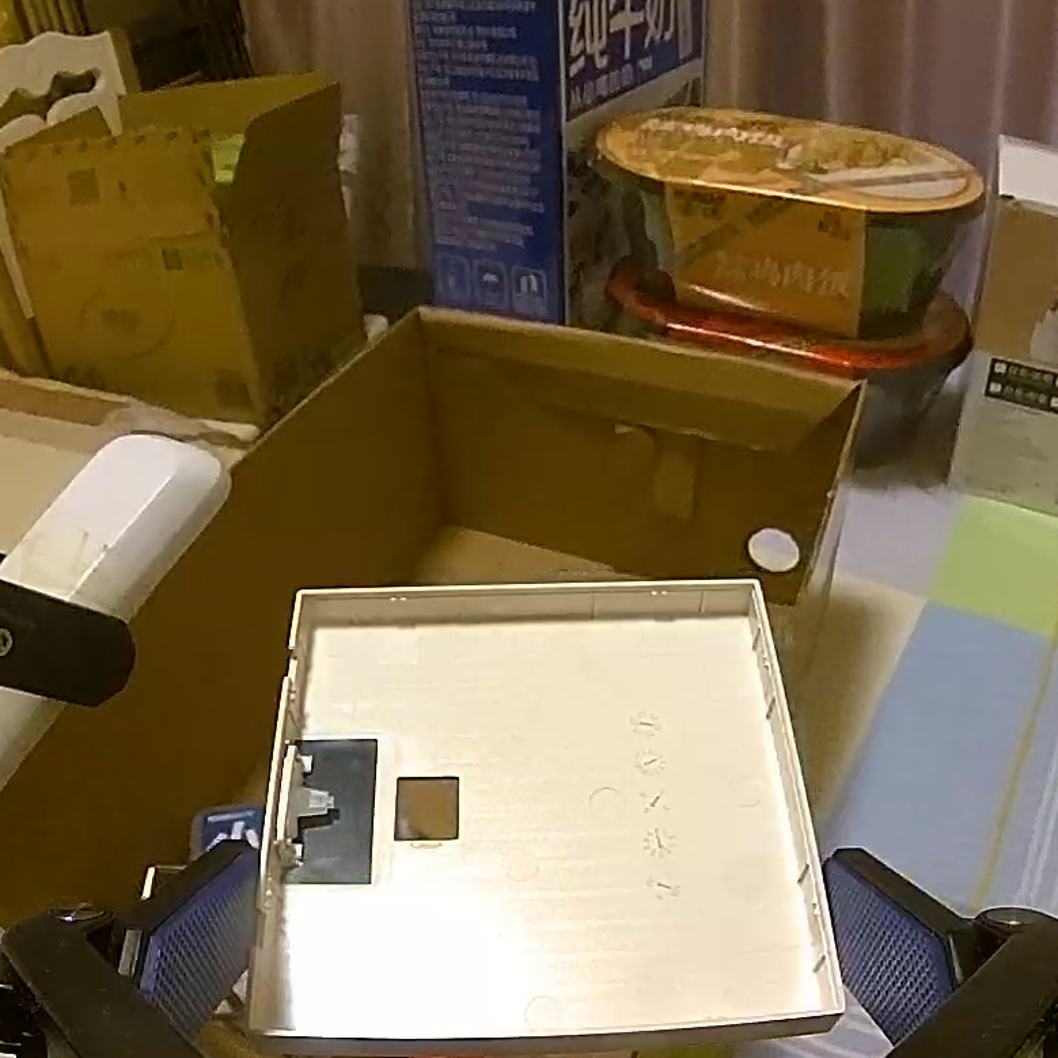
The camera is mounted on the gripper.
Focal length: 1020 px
Input: For a 5 cm opening, is the white tray @ (625, 882) narrow enough? True or false?
Output: False.
Input: What's the distance from my viewpoint to the white tray @ (625, 882) (centimeters)?
Output: 14.2 cm.
Input: How far is the tall blue carton @ (542, 37) from me, looking through this camera (centimeters)?
Output: 45.7 cm.
